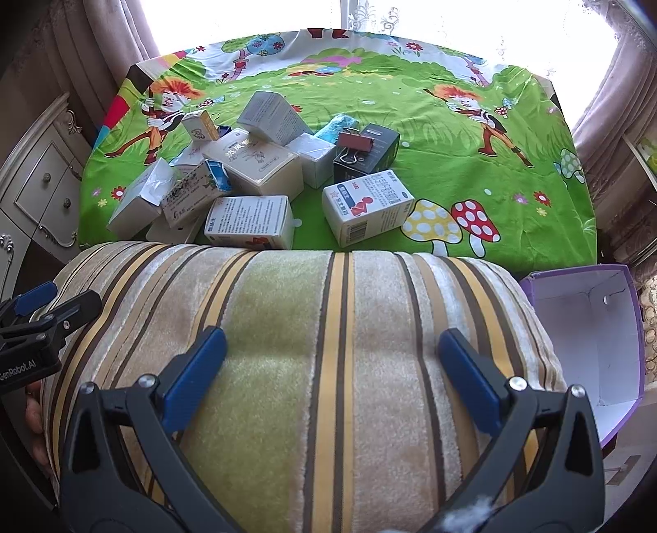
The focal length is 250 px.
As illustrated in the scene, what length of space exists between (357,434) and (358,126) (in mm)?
312

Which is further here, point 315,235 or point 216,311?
point 315,235

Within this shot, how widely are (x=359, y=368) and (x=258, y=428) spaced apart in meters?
0.048

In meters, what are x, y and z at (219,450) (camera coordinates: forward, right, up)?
(0.067, -0.043, -0.074)

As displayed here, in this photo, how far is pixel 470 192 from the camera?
0.257 metres

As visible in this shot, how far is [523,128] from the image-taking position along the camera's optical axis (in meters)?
0.323

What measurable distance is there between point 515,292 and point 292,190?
21.2 cm

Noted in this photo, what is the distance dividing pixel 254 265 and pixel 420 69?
1.907 feet

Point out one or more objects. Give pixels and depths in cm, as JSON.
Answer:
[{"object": "grey-white carton", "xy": [273, 117], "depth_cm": 21.1}, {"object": "reddish binder clip", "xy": [355, 142], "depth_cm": 22.3}, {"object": "striped green-and-yellow plush cushion", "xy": [288, 349], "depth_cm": 10.4}, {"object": "black box", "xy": [370, 158], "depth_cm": 22.6}, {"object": "bright green cartoon-print tablecloth", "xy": [472, 164], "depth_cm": 27.9}]

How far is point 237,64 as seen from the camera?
0.458 metres

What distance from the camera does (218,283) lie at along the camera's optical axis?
131 mm

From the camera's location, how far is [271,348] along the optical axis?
105 millimetres

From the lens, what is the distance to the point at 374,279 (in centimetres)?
13.5

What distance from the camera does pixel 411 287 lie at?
0.429ft

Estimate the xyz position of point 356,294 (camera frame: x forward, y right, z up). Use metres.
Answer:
(0.126, 0.012, -0.020)

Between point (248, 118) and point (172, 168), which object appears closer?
point (248, 118)

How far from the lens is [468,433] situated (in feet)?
0.230

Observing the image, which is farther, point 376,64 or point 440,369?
point 376,64
